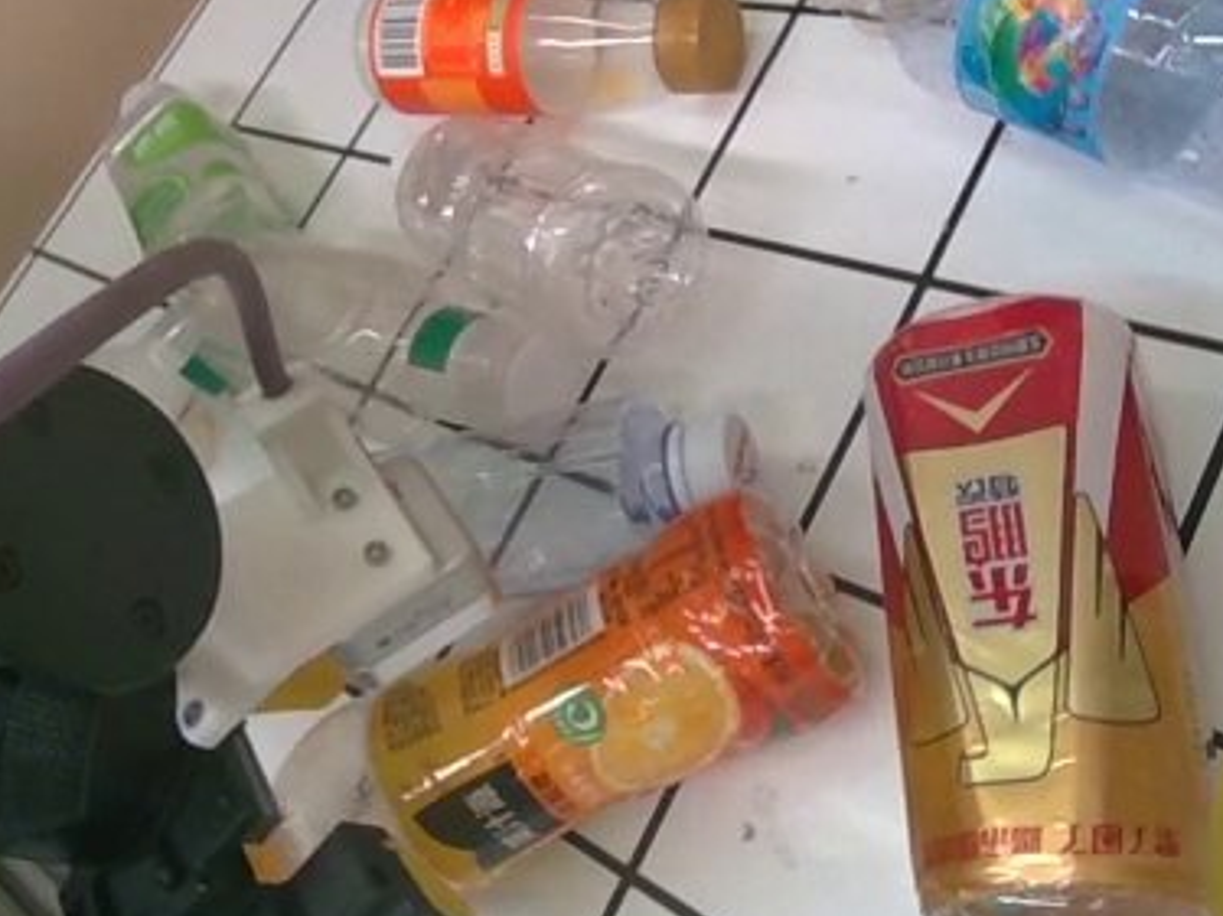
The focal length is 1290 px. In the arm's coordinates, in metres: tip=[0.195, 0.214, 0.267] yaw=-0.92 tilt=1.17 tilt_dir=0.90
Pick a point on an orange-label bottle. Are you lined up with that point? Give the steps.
Orange-label bottle: at (702, 650)
Going straight down, the gripper lands: below the picture
Error right in the picture ≈ -0.072 m
Error up in the picture ≈ 0.097 m
Picture right, in the arm's axes = (cos(yaw), sin(yaw)) = (cos(-0.92), sin(-0.92)) = (0.606, -0.796)
Picture up, in the arm's axes = (-sin(yaw), cos(yaw)) = (0.796, 0.606)
Move = error right × picture right + error up × picture up = -0.072 × (0.606, -0.796) + 0.097 × (0.796, 0.606) = (0.034, 0.116) m
Goal = tip + move = (0.195, 0.214) + (0.034, 0.116) = (0.229, 0.330) m
Length of the move = √(0.034² + 0.116²) = 0.121 m
Lined up (within 0.02 m)? 0.121 ≥ 0.02, so no
